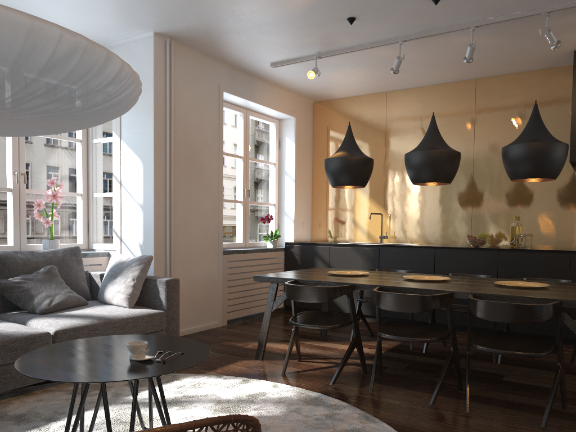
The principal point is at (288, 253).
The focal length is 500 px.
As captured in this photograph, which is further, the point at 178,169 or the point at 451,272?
the point at 451,272

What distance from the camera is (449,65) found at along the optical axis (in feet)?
17.1

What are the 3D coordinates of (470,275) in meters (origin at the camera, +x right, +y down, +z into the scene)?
(1.65, 0.20, 4.49)

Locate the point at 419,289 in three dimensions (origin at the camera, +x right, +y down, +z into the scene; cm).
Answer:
(87, 24, 328)

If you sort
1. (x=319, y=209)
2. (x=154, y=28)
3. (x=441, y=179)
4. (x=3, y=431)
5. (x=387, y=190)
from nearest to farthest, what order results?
(x=3, y=431)
(x=441, y=179)
(x=154, y=28)
(x=387, y=190)
(x=319, y=209)

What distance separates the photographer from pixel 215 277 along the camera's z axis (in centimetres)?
524

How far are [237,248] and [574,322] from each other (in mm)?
3737

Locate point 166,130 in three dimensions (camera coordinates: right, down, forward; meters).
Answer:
(-1.12, -1.13, 4.59)

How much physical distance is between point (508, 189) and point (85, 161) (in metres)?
4.50

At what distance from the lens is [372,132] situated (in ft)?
20.9

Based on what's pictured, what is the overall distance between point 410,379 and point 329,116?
4183mm

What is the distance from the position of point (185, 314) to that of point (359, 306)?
1700 millimetres

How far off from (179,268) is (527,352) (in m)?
3.16

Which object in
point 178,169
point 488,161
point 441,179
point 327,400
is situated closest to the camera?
point 327,400

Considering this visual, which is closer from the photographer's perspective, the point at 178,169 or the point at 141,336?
the point at 141,336

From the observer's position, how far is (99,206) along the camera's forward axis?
29.9m

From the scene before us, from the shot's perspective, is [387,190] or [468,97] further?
[387,190]

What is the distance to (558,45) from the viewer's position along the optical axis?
393cm

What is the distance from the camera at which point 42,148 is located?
159ft

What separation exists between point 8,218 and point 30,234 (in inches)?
749

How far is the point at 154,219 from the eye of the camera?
451cm

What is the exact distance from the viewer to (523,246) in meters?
5.18

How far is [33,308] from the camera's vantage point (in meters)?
3.51
